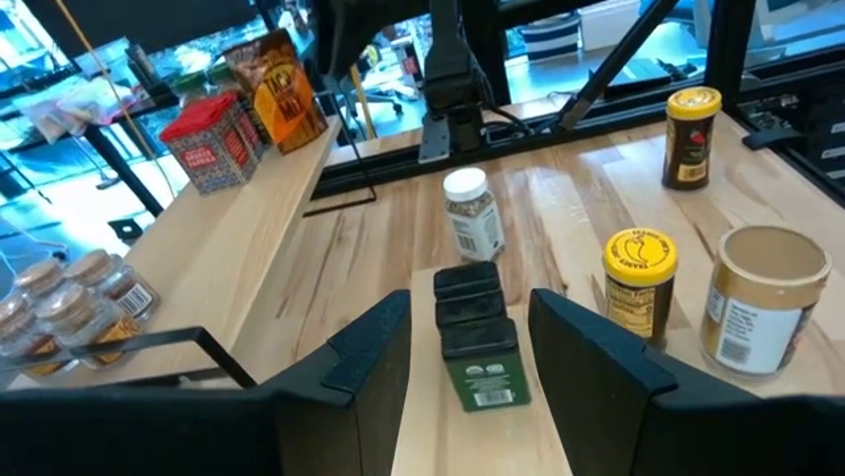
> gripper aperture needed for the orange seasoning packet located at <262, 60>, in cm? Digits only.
7.0
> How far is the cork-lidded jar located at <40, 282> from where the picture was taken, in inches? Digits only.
12.5
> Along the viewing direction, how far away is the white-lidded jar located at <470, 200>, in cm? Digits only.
44.1
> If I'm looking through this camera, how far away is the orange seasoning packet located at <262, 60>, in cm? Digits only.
47.7
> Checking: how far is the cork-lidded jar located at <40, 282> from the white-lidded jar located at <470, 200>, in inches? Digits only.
14.4
